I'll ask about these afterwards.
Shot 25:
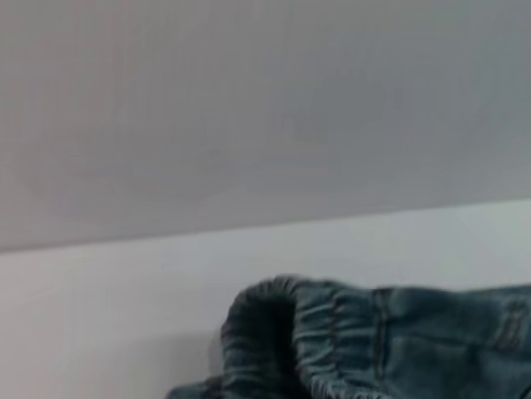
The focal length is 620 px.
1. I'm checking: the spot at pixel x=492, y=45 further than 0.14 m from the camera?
yes
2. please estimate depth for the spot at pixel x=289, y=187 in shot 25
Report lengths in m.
0.347
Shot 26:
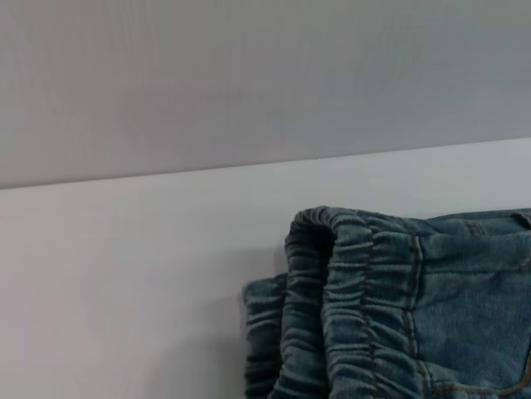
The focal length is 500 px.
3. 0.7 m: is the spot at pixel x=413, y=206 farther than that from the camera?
no
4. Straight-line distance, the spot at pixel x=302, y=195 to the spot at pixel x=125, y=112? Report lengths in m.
0.127
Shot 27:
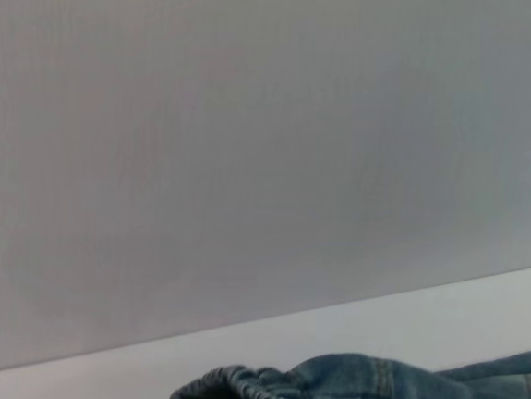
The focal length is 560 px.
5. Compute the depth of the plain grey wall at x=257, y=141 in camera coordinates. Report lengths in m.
0.332
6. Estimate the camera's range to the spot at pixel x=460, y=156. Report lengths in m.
0.412
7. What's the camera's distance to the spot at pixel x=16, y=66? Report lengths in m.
0.259
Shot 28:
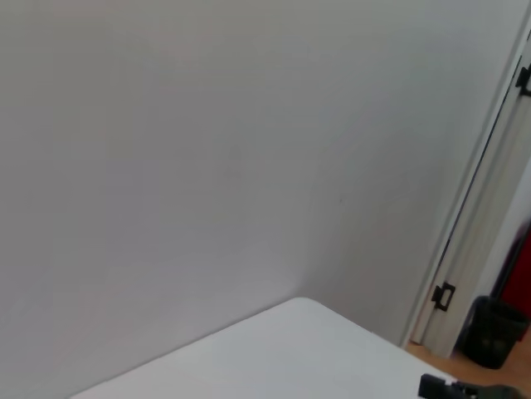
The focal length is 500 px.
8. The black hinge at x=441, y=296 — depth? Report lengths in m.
1.732
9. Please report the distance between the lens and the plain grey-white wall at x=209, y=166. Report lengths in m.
0.488
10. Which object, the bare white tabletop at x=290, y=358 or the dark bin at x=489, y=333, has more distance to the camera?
dark bin
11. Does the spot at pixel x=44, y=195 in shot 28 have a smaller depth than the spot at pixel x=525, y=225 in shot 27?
yes
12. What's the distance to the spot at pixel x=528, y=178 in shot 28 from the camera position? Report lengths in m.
1.600
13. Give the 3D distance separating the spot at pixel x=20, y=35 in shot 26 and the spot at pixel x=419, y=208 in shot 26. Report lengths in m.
0.261
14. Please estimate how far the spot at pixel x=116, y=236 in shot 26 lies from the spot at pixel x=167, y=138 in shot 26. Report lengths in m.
0.073
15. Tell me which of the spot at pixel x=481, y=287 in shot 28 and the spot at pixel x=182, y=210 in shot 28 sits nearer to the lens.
spot at pixel x=182, y=210 in shot 28
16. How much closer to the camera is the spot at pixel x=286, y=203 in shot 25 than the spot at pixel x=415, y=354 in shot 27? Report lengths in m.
0.058
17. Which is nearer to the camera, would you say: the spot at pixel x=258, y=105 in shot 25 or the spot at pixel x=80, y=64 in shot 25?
spot at pixel x=80, y=64 in shot 25
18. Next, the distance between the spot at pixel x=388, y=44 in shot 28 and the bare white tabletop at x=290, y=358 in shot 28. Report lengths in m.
0.427
